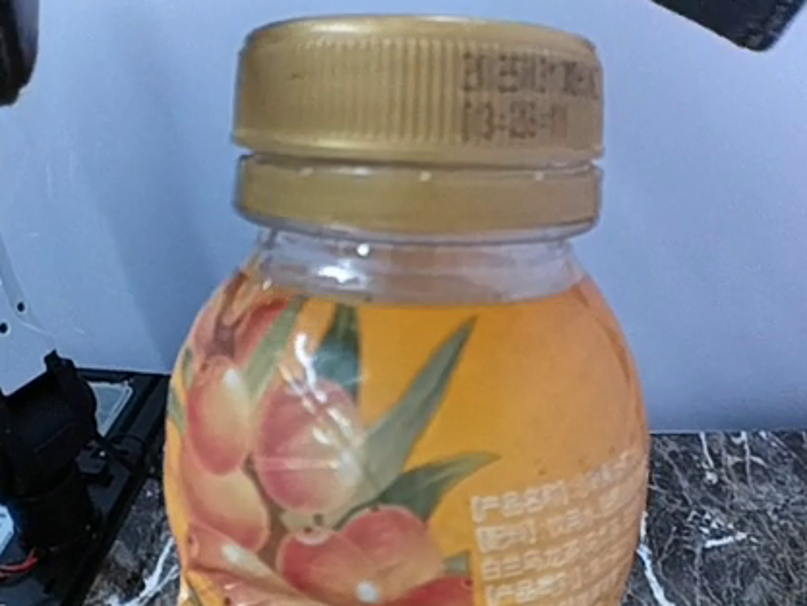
**Question:** Please, the length of the tan-gold cap (millimeters)?
**Answer:** 37

**Question:** How far off is the orange bottle seen at (409, 434) from the tan-gold cap seen at (384, 124) (millimeters)?
**Answer:** 27

